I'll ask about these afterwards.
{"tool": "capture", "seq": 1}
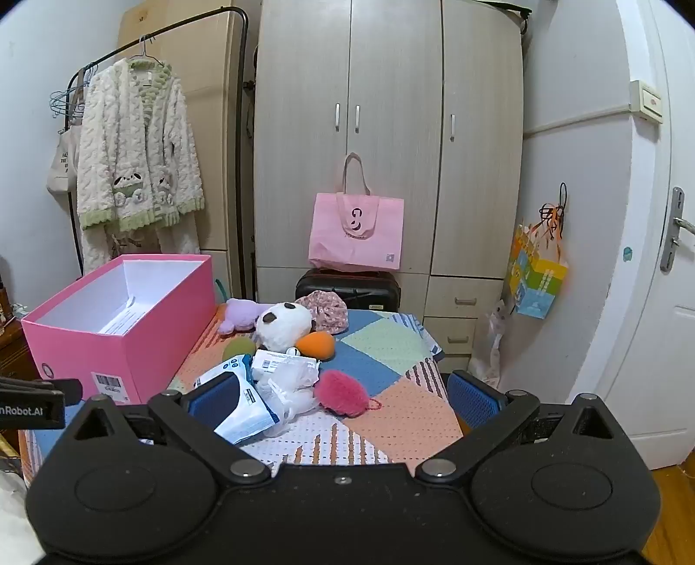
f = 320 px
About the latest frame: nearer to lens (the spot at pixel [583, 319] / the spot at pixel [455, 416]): the spot at pixel [455, 416]
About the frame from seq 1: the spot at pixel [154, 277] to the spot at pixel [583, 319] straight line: 99.4 cm
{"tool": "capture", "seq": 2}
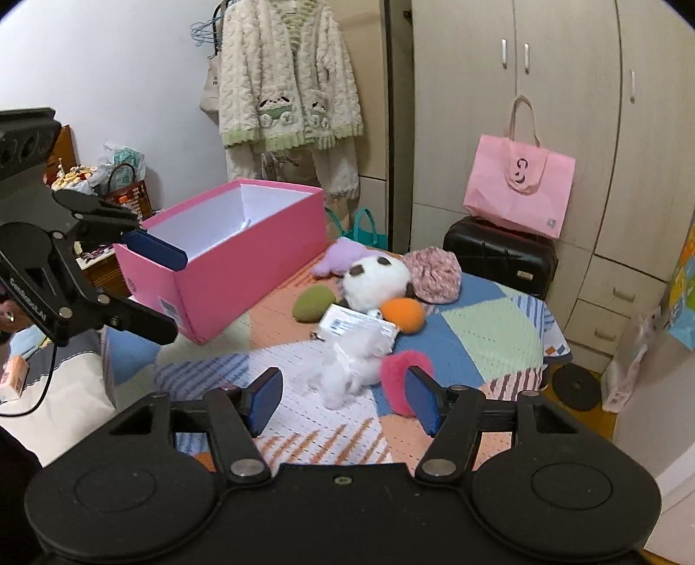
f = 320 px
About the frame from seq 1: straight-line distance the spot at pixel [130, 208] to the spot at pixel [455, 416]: 108.2 cm
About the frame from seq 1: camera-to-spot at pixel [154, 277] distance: 52.6 cm
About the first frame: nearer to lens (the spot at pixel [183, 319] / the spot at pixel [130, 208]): the spot at pixel [183, 319]
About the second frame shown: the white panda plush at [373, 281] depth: 37.4 cm
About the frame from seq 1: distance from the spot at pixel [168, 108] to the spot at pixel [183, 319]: 101.5 cm
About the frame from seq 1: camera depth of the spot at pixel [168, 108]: 93.7 cm
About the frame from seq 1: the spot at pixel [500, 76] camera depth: 90.7 cm
